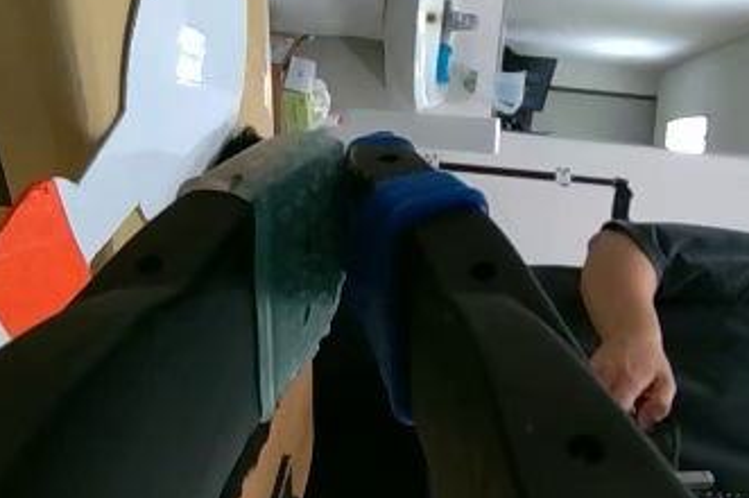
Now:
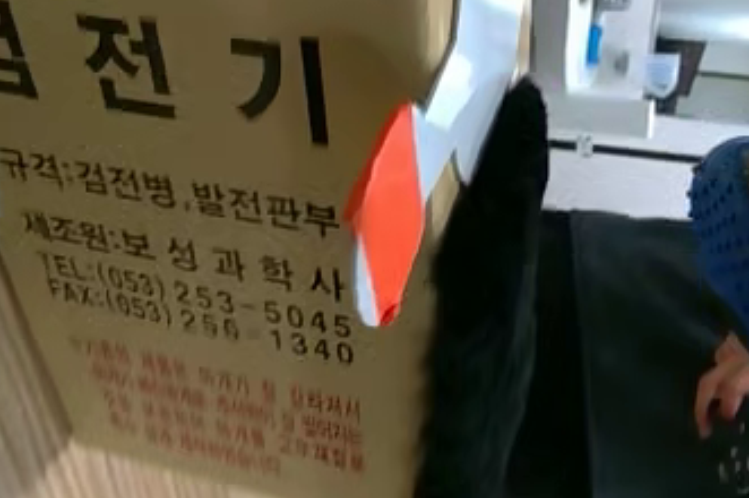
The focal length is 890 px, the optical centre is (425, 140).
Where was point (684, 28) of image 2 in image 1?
[536, 45]
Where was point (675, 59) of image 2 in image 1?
[521, 77]
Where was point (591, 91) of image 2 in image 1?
[440, 109]
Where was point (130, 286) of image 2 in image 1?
out of view
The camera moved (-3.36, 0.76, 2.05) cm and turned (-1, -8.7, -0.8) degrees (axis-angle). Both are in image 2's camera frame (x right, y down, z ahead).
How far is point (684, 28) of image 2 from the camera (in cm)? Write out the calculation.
Match in image 1: (536, 45)
Lens distortion: small
Without the rotation = (536, 45) rotated by (1, 8.7, 0.8) degrees = (679, 29)
Shift in x = 679 - 684 = -5 px, too small to triangulate
Estimated depth ~ 262.9 cm
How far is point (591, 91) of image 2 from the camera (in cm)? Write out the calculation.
Match in image 1: (440, 109)
Lens distortion: small
Without the rotation = (440, 109) rotated by (1, 8.7, 0.8) degrees = (577, 94)
Shift in x = 577 - 591 = -14 px
Pixels from centre = 577 - 425 = 152 px
Depth = (focal length * move right - pixels from centre * move ahead) / shift = (890 * (-3.36) - 152 * 2.05) / (-14) = (-2990.4 - 311.6) / (-14) = -3302 / (-14) = 235.9 cm
